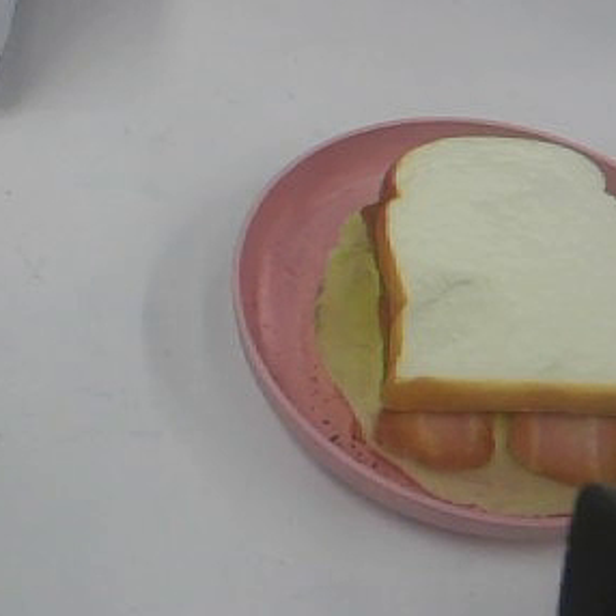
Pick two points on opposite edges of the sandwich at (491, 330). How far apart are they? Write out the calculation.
Real size: about 15.9 cm
Opposite edges: (418, 147), (564, 511)
Size in the image = sqrt((564 - 418)^2 + (511 - 147)^2) = 392 px
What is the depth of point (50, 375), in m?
0.43
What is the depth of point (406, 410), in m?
0.39
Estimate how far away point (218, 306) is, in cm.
46.1
